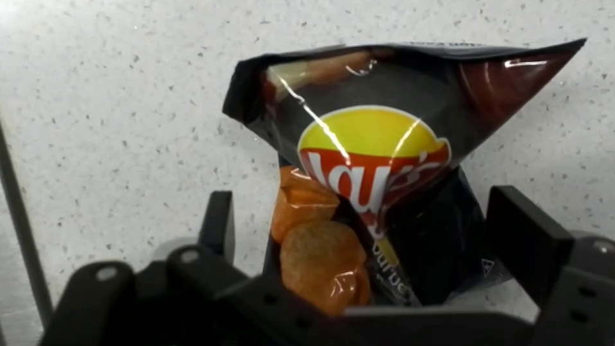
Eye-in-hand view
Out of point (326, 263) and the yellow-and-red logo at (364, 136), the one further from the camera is point (326, 263).
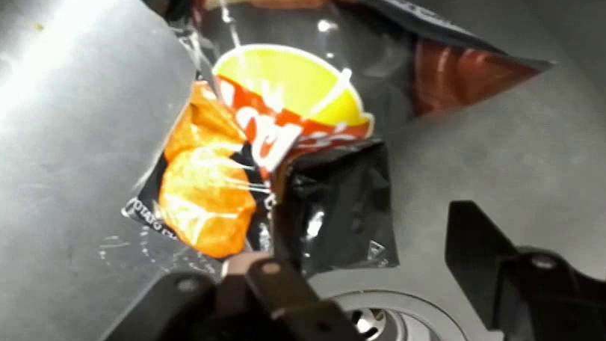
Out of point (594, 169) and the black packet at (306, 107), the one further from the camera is point (594, 169).
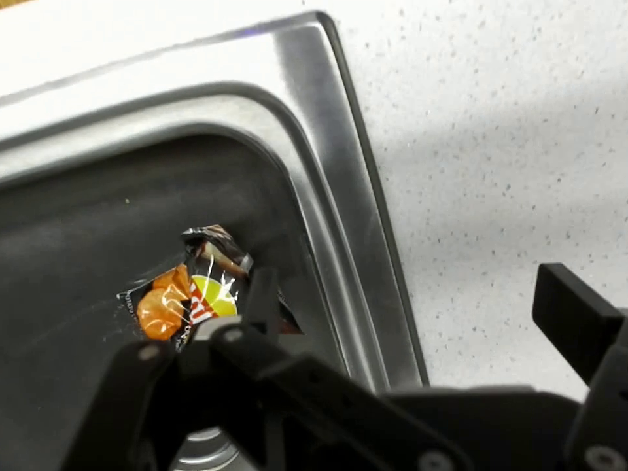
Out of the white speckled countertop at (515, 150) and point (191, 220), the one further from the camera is point (191, 220).
